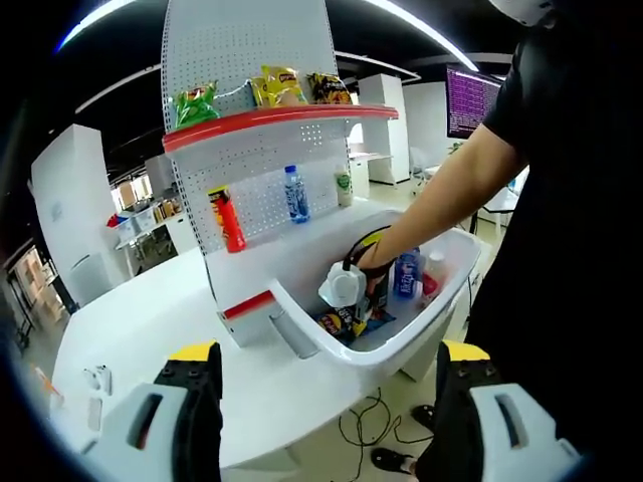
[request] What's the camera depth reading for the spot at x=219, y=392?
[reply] 75 millimetres
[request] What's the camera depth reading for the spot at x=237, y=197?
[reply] 681 millimetres
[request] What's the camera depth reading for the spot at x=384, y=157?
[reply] 3828 millimetres
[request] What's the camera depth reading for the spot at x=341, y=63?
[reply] 2965 millimetres
